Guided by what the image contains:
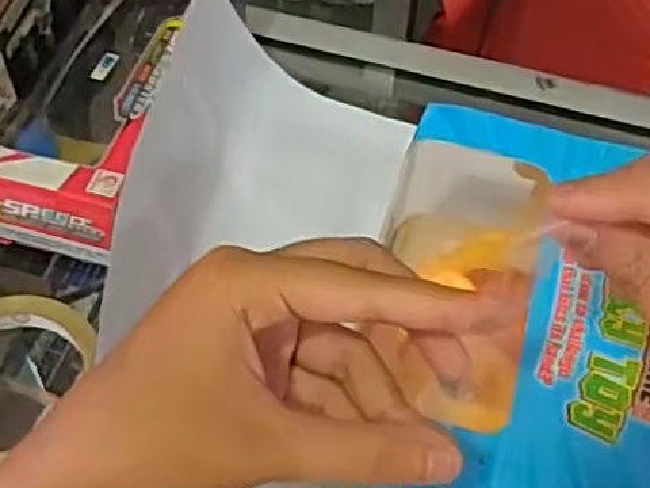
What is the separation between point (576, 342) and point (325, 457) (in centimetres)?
13.2

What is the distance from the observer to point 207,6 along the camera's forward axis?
44.4 centimetres

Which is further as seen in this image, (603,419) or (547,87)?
(547,87)

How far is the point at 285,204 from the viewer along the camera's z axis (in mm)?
468

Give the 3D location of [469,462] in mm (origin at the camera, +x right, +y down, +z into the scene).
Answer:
(48, 74, 286)

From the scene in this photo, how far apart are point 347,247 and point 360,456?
6.7cm

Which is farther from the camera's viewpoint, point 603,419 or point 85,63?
point 85,63

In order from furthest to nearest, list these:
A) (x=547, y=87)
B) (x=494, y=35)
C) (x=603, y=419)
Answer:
(x=494, y=35)
(x=547, y=87)
(x=603, y=419)

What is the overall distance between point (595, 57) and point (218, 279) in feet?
3.050

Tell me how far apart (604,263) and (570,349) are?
0.348ft

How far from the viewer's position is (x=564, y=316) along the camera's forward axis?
31.9 centimetres

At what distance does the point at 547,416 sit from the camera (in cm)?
29.8

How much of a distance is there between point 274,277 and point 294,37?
1.190 ft

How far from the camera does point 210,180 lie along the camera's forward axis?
0.432 m

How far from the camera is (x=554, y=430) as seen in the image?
0.969ft

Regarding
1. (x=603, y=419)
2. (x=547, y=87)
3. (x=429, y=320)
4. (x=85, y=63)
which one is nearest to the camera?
(x=429, y=320)

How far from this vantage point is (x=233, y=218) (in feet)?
1.433

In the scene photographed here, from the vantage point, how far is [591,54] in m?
1.048

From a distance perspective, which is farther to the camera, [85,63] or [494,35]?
[494,35]

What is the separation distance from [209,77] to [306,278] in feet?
0.772

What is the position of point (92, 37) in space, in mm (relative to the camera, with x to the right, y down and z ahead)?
(-136, -120, 471)

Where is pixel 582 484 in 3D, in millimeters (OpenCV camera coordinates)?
(84, 79, 284)

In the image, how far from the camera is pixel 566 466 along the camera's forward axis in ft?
0.944
